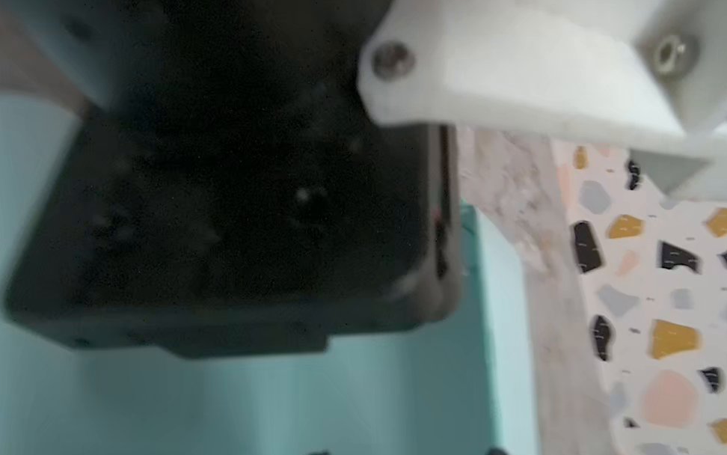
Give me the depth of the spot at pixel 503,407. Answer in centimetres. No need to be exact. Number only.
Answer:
13
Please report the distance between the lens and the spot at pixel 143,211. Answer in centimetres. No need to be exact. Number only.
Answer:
8
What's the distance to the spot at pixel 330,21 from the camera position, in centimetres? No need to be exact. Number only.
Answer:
6
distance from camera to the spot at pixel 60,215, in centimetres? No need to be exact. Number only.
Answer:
8
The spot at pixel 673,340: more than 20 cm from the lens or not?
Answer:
Yes
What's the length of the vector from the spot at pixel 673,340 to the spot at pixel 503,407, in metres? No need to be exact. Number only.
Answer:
0.51
